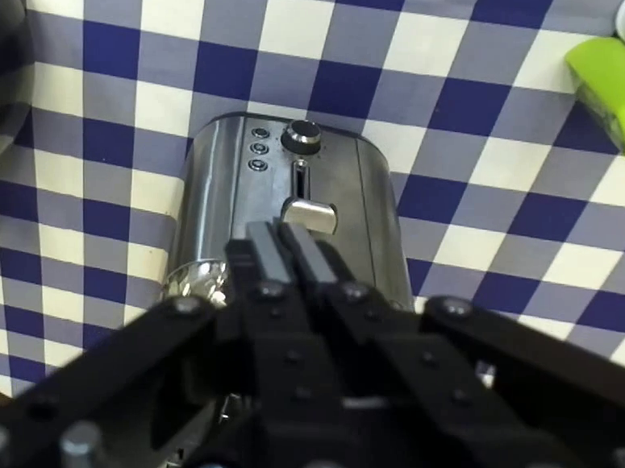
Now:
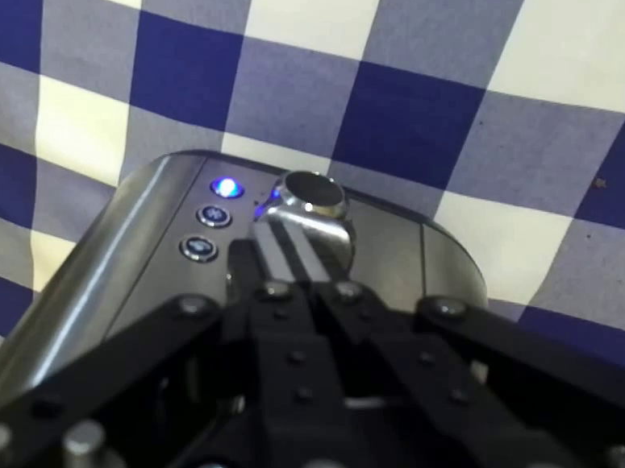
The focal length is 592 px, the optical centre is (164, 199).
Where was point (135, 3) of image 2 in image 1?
[196, 37]
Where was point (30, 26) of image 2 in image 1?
[131, 54]
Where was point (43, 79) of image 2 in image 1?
[139, 82]
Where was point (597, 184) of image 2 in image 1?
[436, 111]
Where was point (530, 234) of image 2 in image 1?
[407, 137]
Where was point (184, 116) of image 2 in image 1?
[225, 96]
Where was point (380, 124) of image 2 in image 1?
[332, 90]
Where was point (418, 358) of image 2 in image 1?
on the gripper
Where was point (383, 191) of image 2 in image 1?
[336, 123]
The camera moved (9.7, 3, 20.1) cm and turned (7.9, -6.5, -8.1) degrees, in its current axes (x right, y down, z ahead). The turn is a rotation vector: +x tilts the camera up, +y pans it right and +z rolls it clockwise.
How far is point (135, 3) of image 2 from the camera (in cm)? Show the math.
Match in image 1: (196, 37)
Lens distortion: small
Corrected for the turn = (196, 37) rotated by (-7.9, 6.5, 8.1) degrees = (279, 131)
Shift in x = 279 - 135 = 144 px
Pixels from centre = 279 - 164 = 115 px
Depth = (focal length · move right - pixels from centre · move ahead) / shift = (592 · 9.7 - 115 · 20.1) / 144 = (5742.4 - 2311.5) / 144 = 3430.9 / 144 = 23.8 cm
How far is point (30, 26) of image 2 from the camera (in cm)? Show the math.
Match in image 1: (131, 54)
Lens distortion: small
Corrected for the turn = (131, 54) rotated by (-7.9, 6.5, 8.1) degrees = (213, 139)
Shift in x = 213 - 30 = 183 px
Pixels from centre = 213 - 164 = 49 px
Depth = (focal length · move right - pixels from centre · move ahead) / shift = (592 · 9.7 - 49 · 20.1) / 183 = (5742.4 - 984.9) / 183 = 4757.5 / 183 = 26.0 cm
